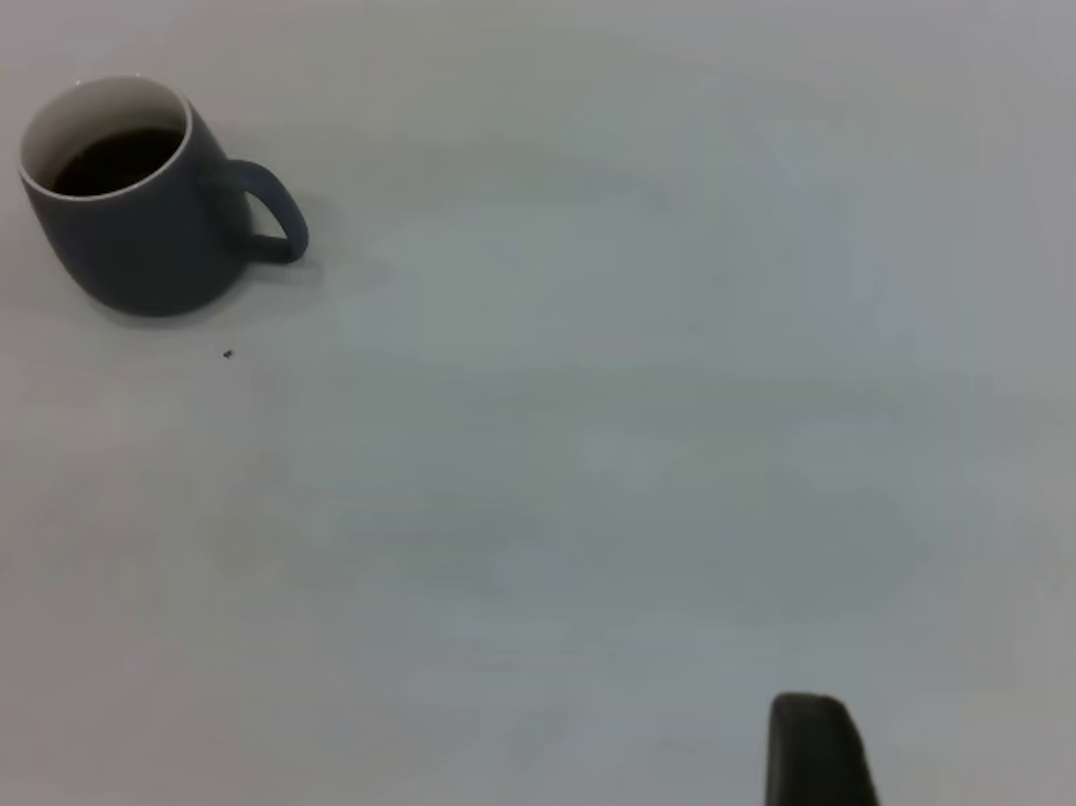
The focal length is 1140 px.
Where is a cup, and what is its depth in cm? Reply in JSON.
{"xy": [139, 233], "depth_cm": 53.4}
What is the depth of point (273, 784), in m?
0.461
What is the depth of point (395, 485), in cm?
52.9
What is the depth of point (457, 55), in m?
0.672
